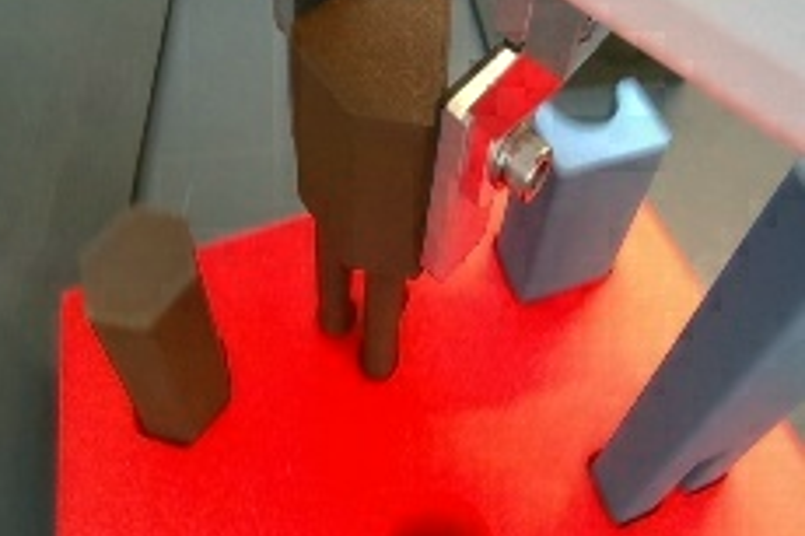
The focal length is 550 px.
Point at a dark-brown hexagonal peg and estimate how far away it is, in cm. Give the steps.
Pixel: (145, 292)
Opposite edges: (103, 341), (207, 312)
Size in pixels = sqrt((207 - 103)**2 + (341 - 312)**2) = 108 px
True size ~ 2.8 cm
Depth = focal length * true size / size in pixels = 550 * 2.8 / 108 = 14.3 cm
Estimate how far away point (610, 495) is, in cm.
16.3
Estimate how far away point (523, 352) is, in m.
0.192
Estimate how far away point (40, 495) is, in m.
0.204
